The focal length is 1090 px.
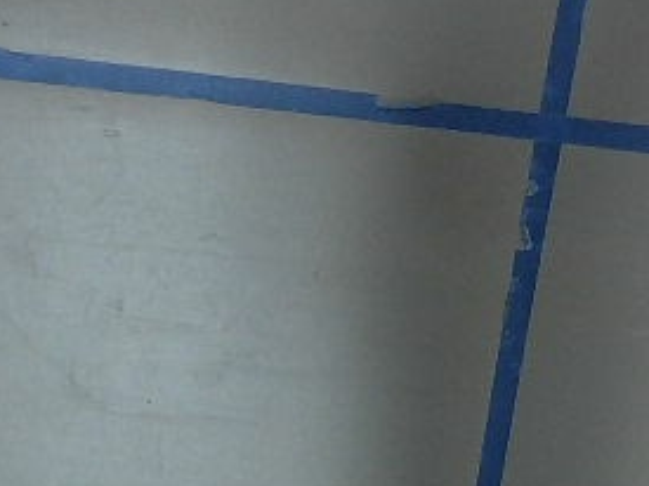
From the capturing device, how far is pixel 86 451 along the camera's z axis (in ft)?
1.421

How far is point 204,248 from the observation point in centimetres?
41.4

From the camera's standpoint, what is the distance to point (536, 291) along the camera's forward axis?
417mm

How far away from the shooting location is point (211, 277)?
0.417 m

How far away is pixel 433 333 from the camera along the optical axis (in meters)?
0.421

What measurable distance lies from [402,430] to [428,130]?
0.389 feet

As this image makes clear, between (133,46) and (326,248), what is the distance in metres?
0.102

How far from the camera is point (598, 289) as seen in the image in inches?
16.40

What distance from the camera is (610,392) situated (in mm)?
427

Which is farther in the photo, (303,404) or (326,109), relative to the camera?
(303,404)

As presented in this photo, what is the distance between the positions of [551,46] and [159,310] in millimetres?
175

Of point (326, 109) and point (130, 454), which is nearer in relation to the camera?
point (326, 109)

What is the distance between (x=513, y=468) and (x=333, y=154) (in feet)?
0.477

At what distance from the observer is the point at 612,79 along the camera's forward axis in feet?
1.308

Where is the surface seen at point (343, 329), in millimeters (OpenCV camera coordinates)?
(7, 33, 421)

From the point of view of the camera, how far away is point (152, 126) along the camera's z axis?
1.325 feet

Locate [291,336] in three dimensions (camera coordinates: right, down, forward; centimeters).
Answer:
(-1.3, 3.6, 42.2)

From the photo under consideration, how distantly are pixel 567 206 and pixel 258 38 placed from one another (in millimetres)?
129

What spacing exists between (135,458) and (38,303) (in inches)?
2.88

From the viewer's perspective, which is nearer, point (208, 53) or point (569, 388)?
point (208, 53)

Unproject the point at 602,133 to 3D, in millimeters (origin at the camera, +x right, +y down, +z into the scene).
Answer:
(102, -40, 403)
